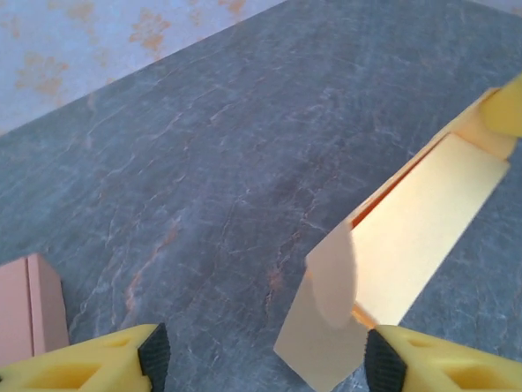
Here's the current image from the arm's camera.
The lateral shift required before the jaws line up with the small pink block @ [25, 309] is 15.7 cm to the left.
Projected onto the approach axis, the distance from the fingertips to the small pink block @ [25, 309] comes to 10.1 cm.
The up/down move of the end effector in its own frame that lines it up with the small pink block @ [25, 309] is 8.1 cm down.
